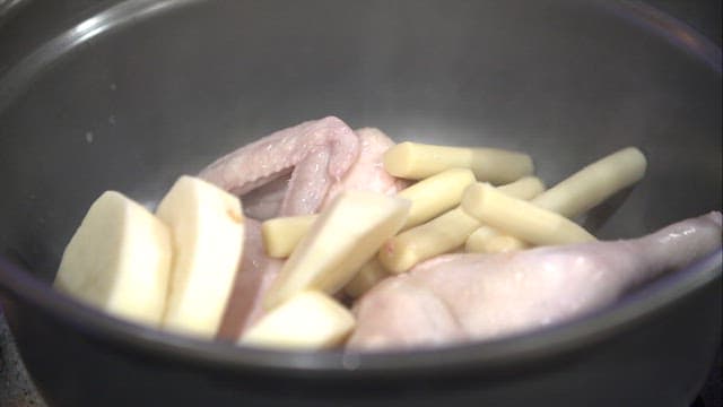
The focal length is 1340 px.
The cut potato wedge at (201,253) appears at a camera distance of 0.556 m.
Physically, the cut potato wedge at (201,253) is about 0.064 m in length.
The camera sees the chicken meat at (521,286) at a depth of 0.594 m.
